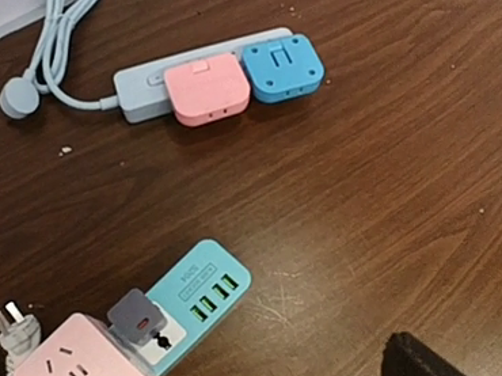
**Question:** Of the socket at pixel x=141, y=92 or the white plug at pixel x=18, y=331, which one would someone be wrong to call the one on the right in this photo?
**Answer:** The white plug

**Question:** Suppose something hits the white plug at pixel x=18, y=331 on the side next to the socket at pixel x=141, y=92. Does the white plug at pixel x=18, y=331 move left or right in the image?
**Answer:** Left

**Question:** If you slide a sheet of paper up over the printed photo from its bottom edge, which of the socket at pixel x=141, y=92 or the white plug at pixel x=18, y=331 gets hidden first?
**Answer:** The white plug

